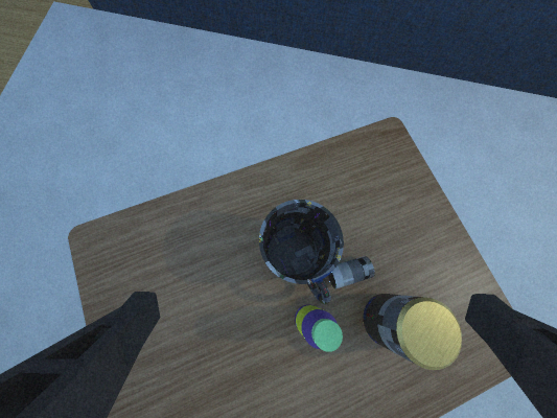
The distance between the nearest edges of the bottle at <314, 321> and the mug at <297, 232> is 7mm.
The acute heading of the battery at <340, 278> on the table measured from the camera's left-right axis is 16°.
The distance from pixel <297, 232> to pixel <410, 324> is 194mm.
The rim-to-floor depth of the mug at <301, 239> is 109mm.
